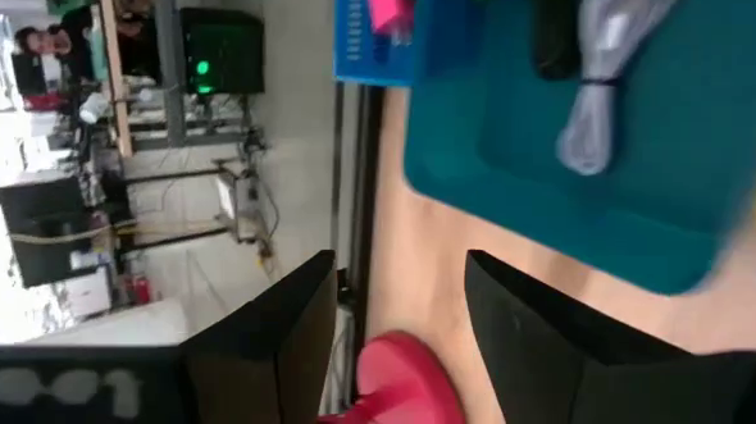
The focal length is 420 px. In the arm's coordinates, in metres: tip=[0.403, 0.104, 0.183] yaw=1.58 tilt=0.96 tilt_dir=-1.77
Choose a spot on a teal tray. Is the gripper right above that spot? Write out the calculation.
Teal tray: at (670, 206)
Where the gripper would land: (675, 195)
Error right in the image ≈ -0.002 m
Error up in the image ≈ -0.007 m
Image right, in the arm's axes = (cos(yaw), sin(yaw)) = (cos(1.58), sin(1.58)) = (-0.009, 1.000)
Image up, in the arm's axes = (-sin(yaw), cos(yaw)) = (-1.000, -0.009)
Move = error right · image right + error up · image up = -0.002 · (-0.009, 1.000) + (-0.007) · (-1.000, -0.009) = (0.007, -0.002) m
Goal = tip + move = (0.403, 0.104) + (0.007, -0.002) = (0.410, 0.102) m
Distance to move = √(0.007² + (-0.002)²) = 0.007 m
Lined up (within 0.02 m)? 0.007 < 0.02, so yes
